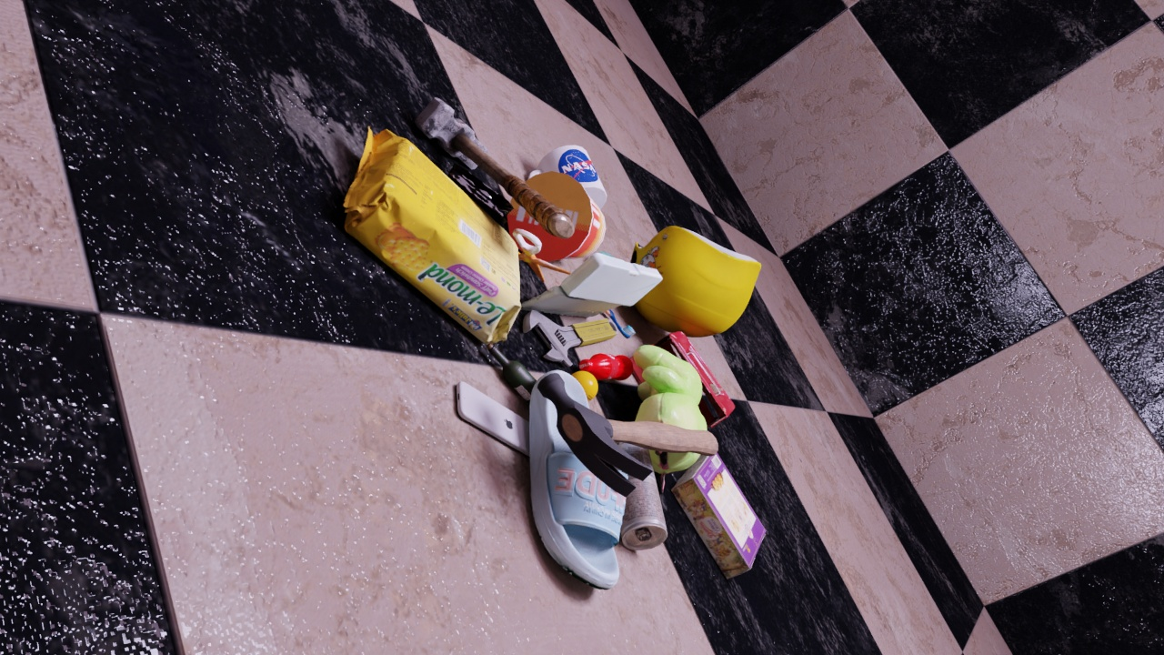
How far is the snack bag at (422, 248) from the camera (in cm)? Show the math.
Edges: (356, 171), (521, 307)
Physical size across the line of sight ≈ 23.8 cm
Apparent size = sqrt((521 - 356)^2 + (307 - 171)^2) = 214 px
Focal length ≈ 830 px
Distance from the camera = focal length * physical size / apparent size = 830 * 23.8 / 214 = 92.3 cm
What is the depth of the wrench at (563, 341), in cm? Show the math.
Edges: (521, 323), (617, 333)
Physical size across the line of sight ≈ 13.3 cm
Apparent size = sqrt((617 - 521)^2 + (333 - 323)^2) = 97 px
Distance from the camera = focal length * physical size / apparent size = 830 * 13.3 / 97 = 113.8 cm
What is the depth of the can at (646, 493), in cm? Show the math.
Edges: (641, 447), (642, 550)
Physical size across the line of sight ≈ 12.3 cm
Apparent size = sqrt((642 - 641)^2 + (550 - 447)^2) = 103 px
Distance from the camera = focal length * physical size / apparent size = 830 * 12.3 / 103 = 99.1 cm
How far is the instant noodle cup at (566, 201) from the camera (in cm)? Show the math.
Edges: (506, 218), (604, 218)
Physical size across the line of sight ≈ 14.2 cm
Apparent size = 604 - 506 = 98 px
Distance from the camera = focal length * physical size / apparent size = 830 * 14.2 / 98 = 120.3 cm
